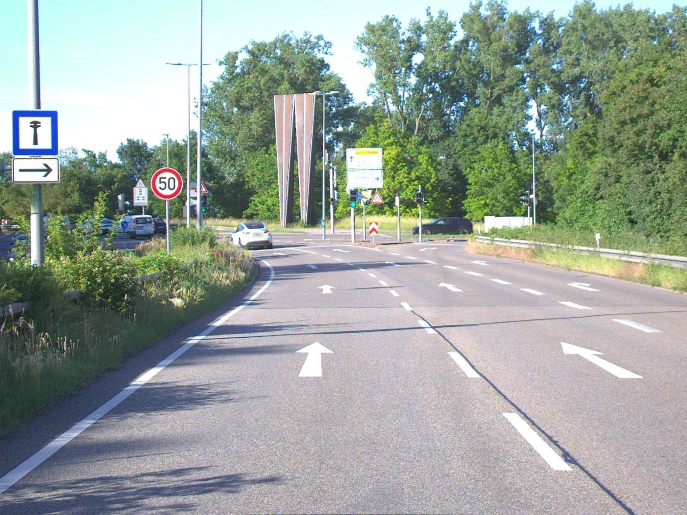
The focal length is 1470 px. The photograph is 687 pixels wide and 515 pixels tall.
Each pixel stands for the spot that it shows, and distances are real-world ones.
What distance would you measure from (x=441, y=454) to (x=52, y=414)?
3679 millimetres

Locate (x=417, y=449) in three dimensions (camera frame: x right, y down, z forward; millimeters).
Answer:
(525, 1361, 10462)

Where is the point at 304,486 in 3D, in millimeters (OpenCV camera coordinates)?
(-236, 1374, 8910)

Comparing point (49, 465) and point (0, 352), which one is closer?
point (49, 465)

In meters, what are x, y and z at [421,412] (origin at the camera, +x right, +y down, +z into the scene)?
(0.67, 1.32, 12.61)

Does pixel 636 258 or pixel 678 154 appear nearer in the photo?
pixel 636 258

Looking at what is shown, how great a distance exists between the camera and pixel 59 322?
1673 centimetres

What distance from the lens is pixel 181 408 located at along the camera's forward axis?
1277cm

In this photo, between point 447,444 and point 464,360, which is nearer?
point 447,444

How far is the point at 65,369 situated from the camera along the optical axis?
13.9m

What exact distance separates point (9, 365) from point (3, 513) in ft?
15.4

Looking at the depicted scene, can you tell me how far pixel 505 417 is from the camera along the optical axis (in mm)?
12235

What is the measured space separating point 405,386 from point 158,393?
248 centimetres

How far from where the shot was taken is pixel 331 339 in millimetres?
20857

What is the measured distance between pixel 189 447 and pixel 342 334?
1139cm

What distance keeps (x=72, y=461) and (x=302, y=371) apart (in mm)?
6548

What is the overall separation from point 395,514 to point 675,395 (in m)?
6.66

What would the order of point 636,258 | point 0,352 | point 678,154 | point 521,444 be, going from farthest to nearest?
point 678,154
point 636,258
point 0,352
point 521,444

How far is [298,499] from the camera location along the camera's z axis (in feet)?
28.3

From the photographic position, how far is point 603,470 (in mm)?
9584

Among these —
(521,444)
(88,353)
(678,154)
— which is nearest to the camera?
(521,444)

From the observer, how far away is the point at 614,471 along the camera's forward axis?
9650 mm

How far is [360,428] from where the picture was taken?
455 inches
